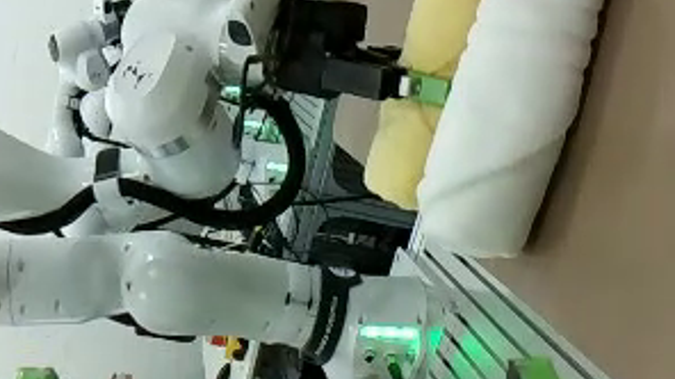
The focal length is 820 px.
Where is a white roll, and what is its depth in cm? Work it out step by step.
Pixel: (509, 113)
Endpoints: (456, 77), (573, 118)
Apparent size = √((573 - 456)² + (118 - 77)²) = 124 px
Real size ≈ 8.1 cm
Distance from the camera = focal length × real size / apparent size = 820 × 8.1 / 124 = 53.6 cm
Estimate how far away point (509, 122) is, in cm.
51.1
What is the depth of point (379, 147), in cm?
70.9
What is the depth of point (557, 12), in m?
0.501
